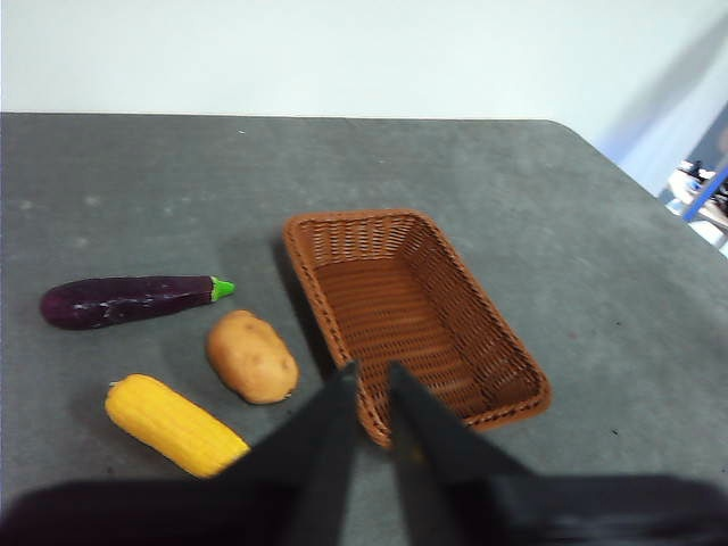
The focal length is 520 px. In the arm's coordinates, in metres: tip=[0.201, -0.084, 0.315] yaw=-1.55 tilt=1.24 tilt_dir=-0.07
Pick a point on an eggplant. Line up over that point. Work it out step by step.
Eggplant: pixel (84, 304)
Where the gripper would land: below the picture
Offset right in the picture ≈ -0.193 m
Offset up in the picture ≈ 0.247 m
Picture right, in the arm's axes = (cos(yaw), sin(yaw)) = (cos(-1.55), sin(-1.55)) = (0.021, -1.000)
Picture up, in the arm's axes = (-sin(yaw), cos(yaw)) = (1.000, 0.021)
Move = offset right · picture right + offset up · picture up = -0.193 · (0.021, -1.000) + 0.247 · (1.000, 0.021) = (0.243, 0.198) m
New position = tip + move = (0.201, -0.084) + (0.243, 0.198) = (0.444, 0.114) m
Length of the move = √(0.243² + 0.198²) = 0.313 m
Lined up before moving (within 0.02 m)? 0.313 ≥ 0.02, so no
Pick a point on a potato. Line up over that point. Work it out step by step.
Potato: pixel (248, 355)
Where the gripper would land: below the picture
Offset right in the picture ≈ -0.046 m
Offset up in the picture ≈ 0.205 m
Picture right, in the arm's axes = (cos(yaw), sin(yaw)) = (cos(-1.55), sin(-1.55)) = (0.021, -1.000)
Picture up, in the arm's axes = (-sin(yaw), cos(yaw)) = (1.000, 0.021)
Move = offset right · picture right + offset up · picture up = -0.046 · (0.021, -1.000) + 0.205 · (1.000, 0.021) = (0.204, 0.050) m
New position = tip + move = (0.201, -0.084) + (0.204, 0.050) = (0.405, -0.034) m
Length of the move = √(0.204² + 0.050²) = 0.210 m
Lined up before moving (within 0.02 m)? 0.210 ≥ 0.02, so no
